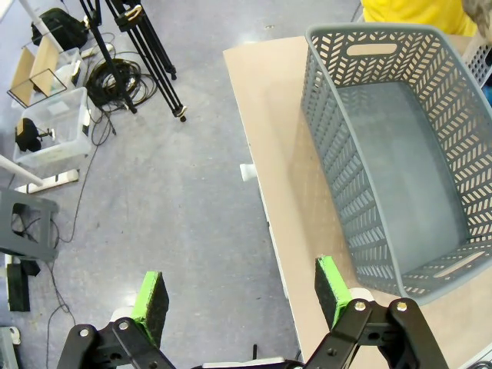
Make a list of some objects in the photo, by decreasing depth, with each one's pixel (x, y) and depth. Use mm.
coiled black cable: [101, 84]; 1478 mm
black backpack: [70, 32]; 1477 mm
clear plastic bin: [67, 114]; 1444 mm
wooden board: [41, 74]; 1223 mm
wooden board: [21, 87]; 1199 mm
gray plastic stool: [11, 201]; 948 mm
black tripod: [131, 17]; 771 mm
wooden board: [267, 78]; 401 mm
gray plastic basket: [400, 127]; 364 mm

